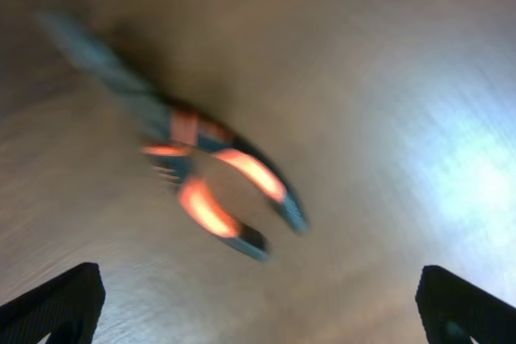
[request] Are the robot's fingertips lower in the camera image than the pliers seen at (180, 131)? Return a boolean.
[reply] True.
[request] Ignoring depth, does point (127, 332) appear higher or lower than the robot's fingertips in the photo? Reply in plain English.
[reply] In the photo, point (127, 332) appears lower than the robot's fingertips.
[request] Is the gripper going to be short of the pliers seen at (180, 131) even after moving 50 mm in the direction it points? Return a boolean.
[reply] true
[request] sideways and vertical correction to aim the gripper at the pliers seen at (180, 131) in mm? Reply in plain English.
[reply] Before approaching the pliers seen at (180, 131), the arm must first move 41 mm to the left and 16 mm up.
